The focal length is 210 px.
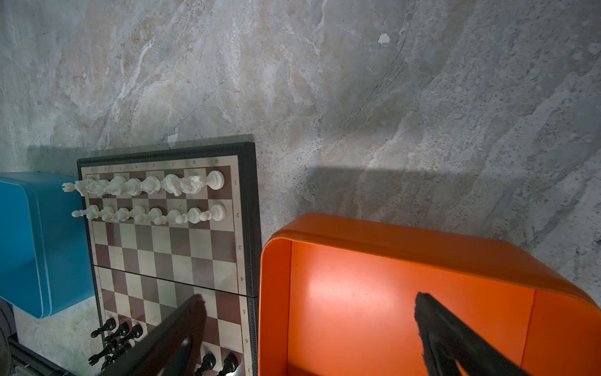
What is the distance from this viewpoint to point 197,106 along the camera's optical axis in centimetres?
23.5

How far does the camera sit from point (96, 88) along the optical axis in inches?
11.57

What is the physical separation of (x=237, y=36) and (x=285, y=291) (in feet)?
0.782

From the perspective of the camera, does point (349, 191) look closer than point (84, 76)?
Yes

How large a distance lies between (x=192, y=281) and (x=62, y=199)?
0.772 feet

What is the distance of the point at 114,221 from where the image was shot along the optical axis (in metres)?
0.283

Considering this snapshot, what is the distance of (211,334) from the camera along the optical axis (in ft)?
0.783

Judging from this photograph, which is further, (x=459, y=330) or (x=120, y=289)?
(x=120, y=289)

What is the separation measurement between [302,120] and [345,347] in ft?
0.657

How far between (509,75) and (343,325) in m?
0.222

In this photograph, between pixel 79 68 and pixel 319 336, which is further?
pixel 79 68

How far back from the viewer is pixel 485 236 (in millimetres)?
154

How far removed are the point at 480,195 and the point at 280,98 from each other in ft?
0.583

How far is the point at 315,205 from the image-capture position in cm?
19.7

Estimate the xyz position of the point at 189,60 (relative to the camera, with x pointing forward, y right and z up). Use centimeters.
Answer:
(23.3, -13.2, 12.8)

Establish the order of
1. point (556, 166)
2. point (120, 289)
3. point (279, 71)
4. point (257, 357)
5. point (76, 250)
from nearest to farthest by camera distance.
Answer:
point (556, 166) → point (279, 71) → point (257, 357) → point (120, 289) → point (76, 250)

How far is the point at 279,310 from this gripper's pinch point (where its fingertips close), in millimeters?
118

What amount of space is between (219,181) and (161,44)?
174 millimetres

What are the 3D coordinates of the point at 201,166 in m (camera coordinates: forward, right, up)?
(0.222, -0.112, 0.019)

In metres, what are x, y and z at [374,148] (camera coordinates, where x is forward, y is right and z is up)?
(0.174, 0.054, 0.028)

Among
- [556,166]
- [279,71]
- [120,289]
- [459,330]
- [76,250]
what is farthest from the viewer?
[76,250]

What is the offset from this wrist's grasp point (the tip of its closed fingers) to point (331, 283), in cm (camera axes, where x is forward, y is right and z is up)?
(10.1, 2.2, -3.5)

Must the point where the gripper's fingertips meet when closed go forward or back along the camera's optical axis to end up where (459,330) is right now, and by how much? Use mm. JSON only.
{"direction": "back", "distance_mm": 24}

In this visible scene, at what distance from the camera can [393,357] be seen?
18.2cm

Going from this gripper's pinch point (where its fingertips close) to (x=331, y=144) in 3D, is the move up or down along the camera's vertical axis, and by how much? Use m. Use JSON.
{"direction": "up", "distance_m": 0.083}

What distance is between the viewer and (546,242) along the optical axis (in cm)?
14.2

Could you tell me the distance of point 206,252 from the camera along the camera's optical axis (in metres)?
0.230
